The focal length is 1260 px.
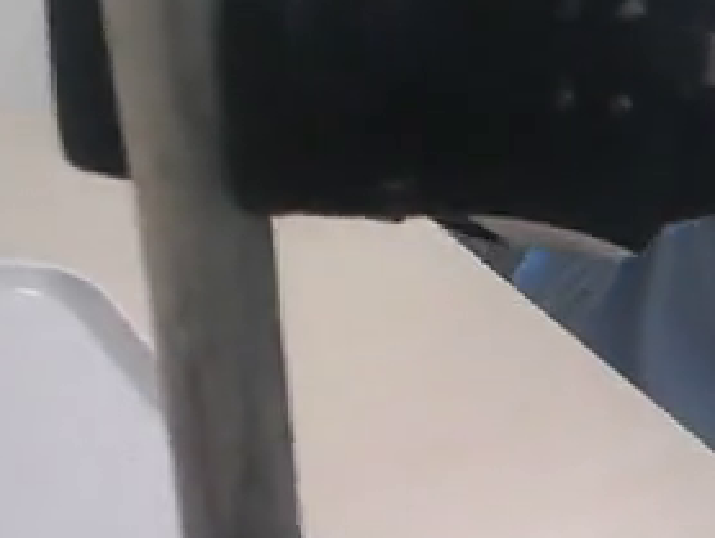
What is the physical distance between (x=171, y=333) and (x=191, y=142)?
0.020 meters

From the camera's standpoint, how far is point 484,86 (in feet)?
0.447

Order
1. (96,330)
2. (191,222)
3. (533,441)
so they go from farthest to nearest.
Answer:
1. (533,441)
2. (96,330)
3. (191,222)

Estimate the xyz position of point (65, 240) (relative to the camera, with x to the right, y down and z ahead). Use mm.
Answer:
(-162, -15, 711)

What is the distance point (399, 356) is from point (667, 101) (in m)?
0.675

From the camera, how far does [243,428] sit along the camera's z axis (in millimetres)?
129

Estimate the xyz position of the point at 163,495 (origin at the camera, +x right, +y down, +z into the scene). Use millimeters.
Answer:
(-85, 99, 549)

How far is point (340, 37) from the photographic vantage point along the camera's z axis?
12.5cm

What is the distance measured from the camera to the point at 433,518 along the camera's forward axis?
2.159 ft

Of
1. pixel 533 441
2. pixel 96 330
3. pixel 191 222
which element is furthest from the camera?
pixel 533 441

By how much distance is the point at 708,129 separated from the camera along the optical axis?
5.76 inches

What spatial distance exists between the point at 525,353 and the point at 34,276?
16.64 inches

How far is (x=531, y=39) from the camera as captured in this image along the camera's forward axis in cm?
13.8

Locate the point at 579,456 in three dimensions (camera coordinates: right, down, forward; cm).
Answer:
(14.7, 12.4, 82.8)

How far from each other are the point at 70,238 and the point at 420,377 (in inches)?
9.28

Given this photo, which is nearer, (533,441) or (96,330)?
(96,330)

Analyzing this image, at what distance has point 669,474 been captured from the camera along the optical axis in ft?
2.906

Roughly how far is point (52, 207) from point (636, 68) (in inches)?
24.81

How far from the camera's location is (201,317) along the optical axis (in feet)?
0.410

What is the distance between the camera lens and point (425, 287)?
952mm
